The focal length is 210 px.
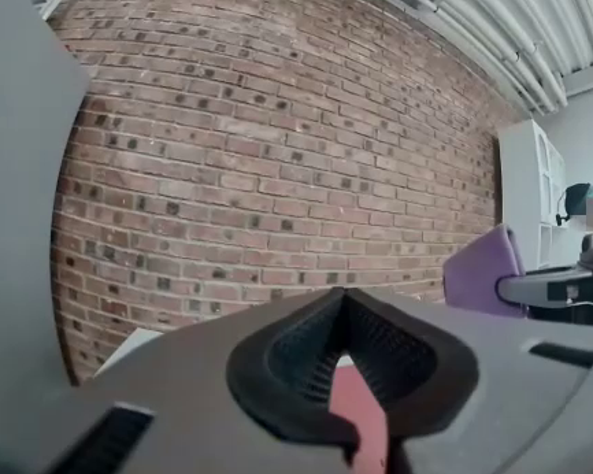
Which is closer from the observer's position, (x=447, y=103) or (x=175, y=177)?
(x=175, y=177)

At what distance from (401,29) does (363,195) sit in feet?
3.449

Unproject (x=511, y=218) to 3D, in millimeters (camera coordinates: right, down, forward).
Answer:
(1299, -39, 853)

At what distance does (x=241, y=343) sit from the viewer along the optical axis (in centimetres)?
7.1

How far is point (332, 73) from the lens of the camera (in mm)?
656

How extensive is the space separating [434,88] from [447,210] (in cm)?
70.6

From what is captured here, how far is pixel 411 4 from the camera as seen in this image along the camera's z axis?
2.070 ft

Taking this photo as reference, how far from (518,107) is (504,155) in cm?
115.9

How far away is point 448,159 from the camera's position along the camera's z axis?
83.6cm

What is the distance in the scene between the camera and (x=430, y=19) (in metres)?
0.678

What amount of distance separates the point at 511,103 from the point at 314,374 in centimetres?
252.3

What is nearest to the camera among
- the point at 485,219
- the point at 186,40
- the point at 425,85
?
the point at 186,40

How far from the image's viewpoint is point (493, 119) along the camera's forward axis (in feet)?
3.040

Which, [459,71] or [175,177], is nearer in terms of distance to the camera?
[175,177]

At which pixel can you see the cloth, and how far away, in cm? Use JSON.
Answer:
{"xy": [485, 273], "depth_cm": 18.0}

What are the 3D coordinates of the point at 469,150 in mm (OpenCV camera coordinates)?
(1011, -480, 872)

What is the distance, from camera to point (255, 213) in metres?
0.672

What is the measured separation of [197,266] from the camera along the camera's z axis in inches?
25.81
